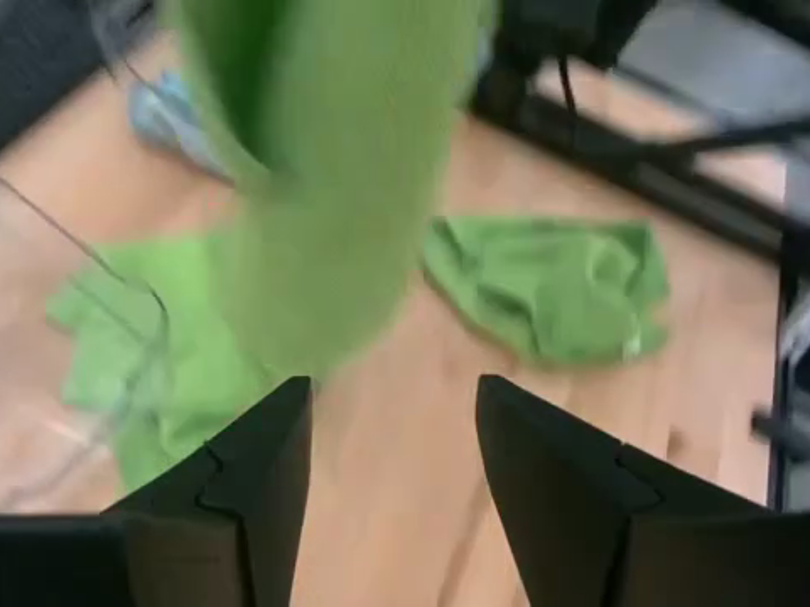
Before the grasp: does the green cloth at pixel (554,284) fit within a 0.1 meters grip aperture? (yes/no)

No

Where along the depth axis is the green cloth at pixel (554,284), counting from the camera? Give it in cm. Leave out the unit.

47

